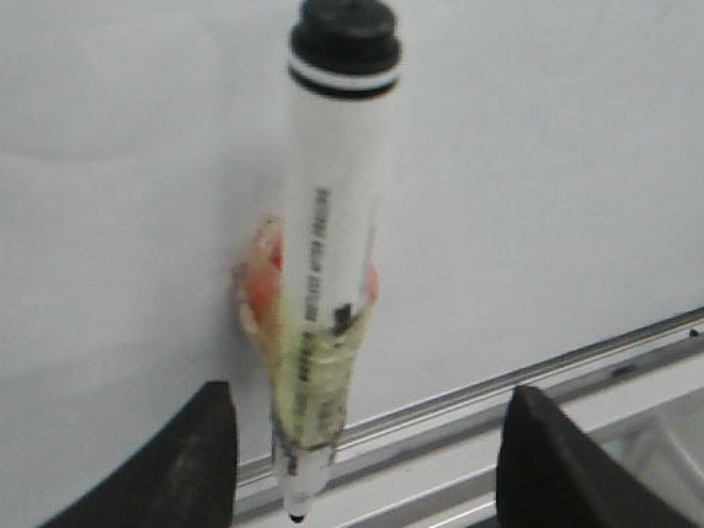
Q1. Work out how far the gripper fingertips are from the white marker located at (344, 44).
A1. 61 mm

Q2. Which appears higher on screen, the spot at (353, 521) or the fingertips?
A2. the fingertips

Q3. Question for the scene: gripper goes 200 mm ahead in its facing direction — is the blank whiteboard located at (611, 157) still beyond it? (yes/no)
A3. no

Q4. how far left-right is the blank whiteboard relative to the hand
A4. 59 mm right

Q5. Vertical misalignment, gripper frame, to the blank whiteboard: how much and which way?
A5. 27 mm up

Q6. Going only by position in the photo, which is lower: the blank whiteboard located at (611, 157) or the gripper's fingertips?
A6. the gripper's fingertips

